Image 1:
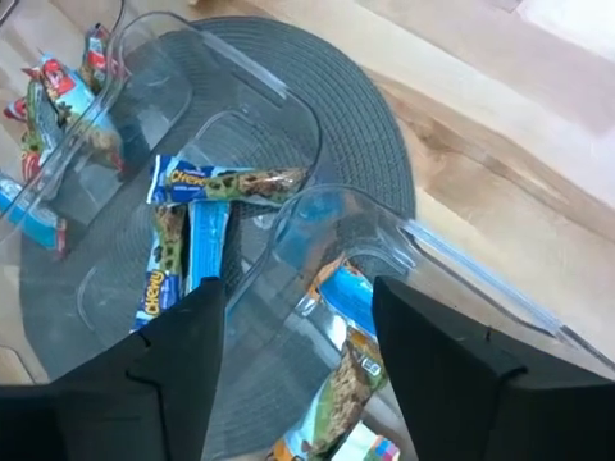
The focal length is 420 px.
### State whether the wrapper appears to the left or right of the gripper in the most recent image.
Left.

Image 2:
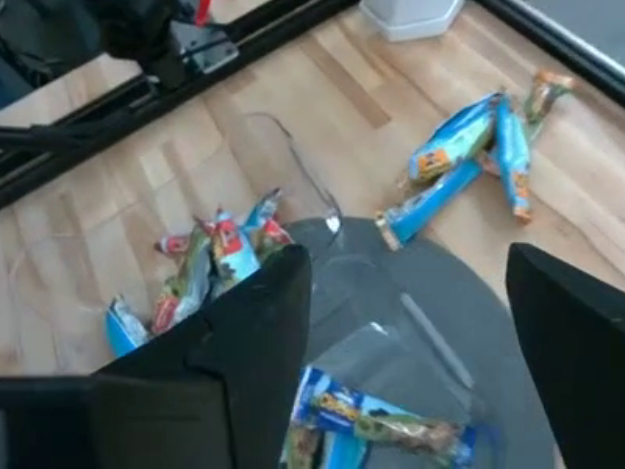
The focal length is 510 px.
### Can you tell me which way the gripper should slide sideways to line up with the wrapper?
Right.

